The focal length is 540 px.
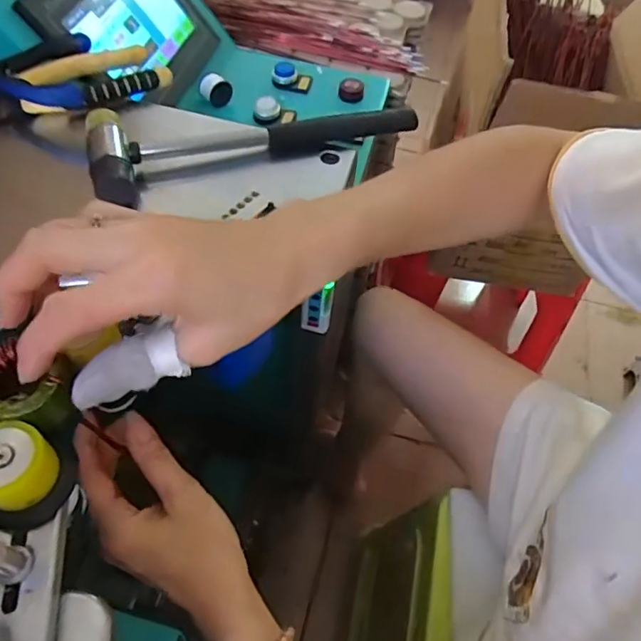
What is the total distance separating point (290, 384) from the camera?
97.2cm

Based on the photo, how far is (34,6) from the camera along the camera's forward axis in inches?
18.05

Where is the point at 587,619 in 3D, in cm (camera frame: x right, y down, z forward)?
(16.5, 18.5, 33.5)

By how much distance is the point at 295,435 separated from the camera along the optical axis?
1000 mm

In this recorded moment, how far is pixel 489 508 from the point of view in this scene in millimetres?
582

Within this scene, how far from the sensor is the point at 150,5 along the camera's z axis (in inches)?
22.35

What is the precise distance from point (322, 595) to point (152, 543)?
2.225ft

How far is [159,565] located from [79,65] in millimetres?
402

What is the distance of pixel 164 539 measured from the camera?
0.322 meters

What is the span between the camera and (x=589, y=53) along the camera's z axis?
2.613 feet

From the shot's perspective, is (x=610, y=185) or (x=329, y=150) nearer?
(x=610, y=185)

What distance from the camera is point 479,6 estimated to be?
2.785 ft

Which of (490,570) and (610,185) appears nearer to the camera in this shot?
(610,185)

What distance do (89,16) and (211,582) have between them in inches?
19.73

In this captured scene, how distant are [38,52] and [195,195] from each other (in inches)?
6.90

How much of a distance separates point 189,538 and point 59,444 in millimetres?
104

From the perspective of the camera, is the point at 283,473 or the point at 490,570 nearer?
the point at 490,570

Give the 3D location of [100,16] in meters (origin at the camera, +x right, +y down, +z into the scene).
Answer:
(-0.210, -0.290, 0.517)

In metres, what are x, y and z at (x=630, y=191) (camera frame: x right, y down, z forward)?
(0.169, -0.070, 0.295)

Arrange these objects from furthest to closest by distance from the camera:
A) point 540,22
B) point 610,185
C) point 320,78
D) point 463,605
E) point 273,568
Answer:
point 273,568 > point 540,22 > point 320,78 > point 463,605 > point 610,185

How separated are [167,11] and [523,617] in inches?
26.05

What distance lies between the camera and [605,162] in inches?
12.51

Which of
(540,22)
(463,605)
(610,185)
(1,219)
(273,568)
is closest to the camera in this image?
(610,185)
